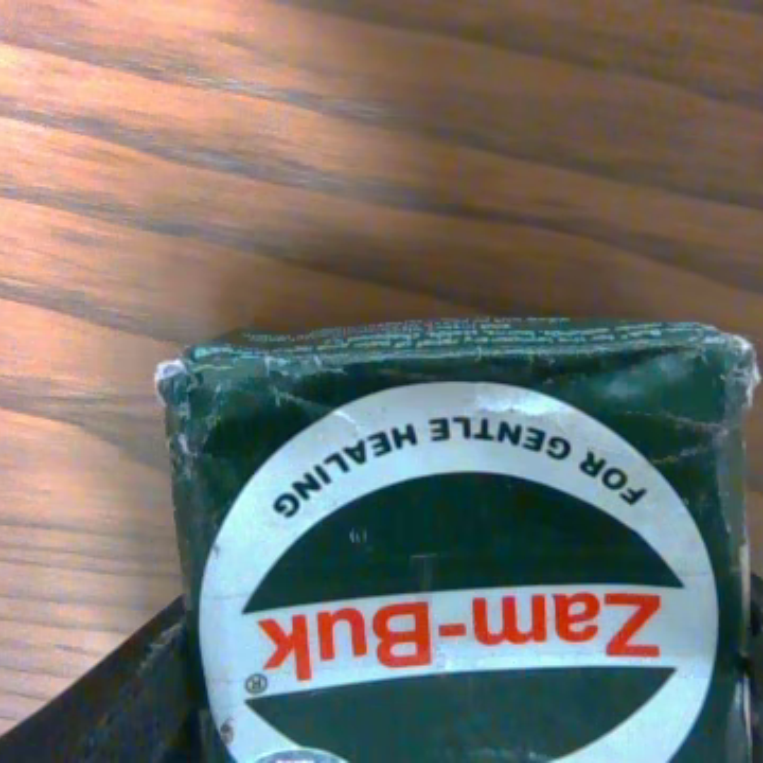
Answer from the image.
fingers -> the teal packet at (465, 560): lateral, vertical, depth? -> 0.2cm to the right, 2.5cm up and 1.5cm back to reach the teal packet at (465, 560).
